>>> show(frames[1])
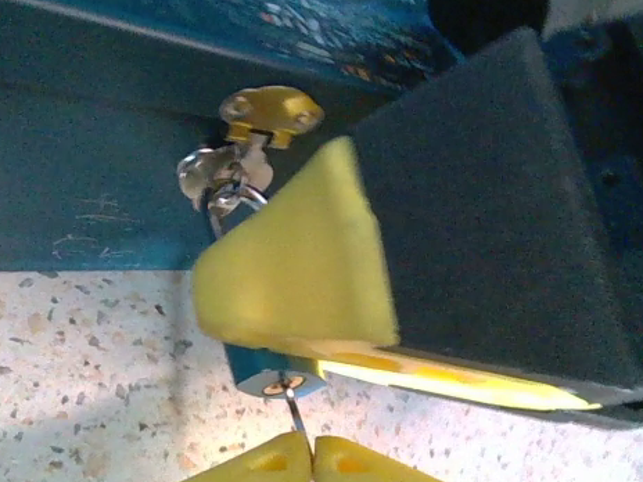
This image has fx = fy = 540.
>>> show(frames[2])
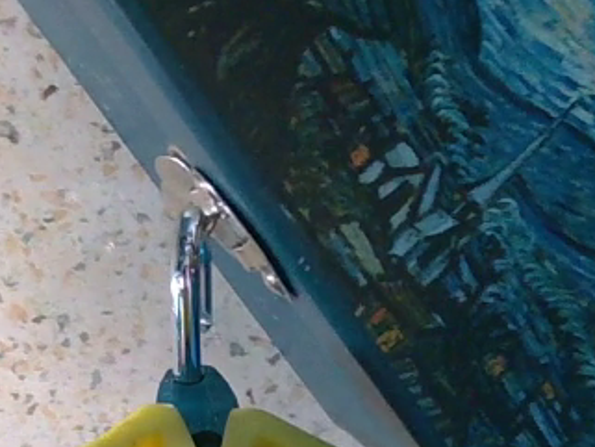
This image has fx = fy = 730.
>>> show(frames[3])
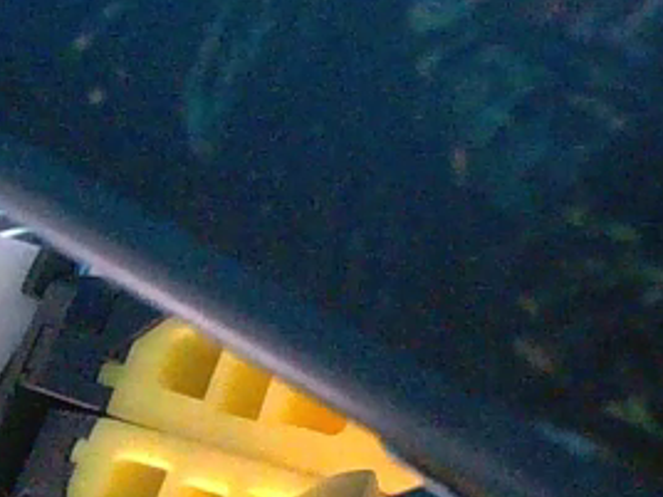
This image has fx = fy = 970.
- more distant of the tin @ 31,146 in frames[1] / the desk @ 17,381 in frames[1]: desk
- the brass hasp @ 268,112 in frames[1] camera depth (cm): 10.6
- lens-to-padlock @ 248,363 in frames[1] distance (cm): 9.5
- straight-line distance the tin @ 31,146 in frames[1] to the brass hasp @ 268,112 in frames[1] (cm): 4.3
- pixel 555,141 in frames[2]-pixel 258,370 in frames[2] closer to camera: pixel 555,141 in frames[2]
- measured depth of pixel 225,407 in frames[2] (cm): 10.2
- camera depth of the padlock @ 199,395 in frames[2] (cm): 10.2
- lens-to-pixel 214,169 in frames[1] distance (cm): 11.2
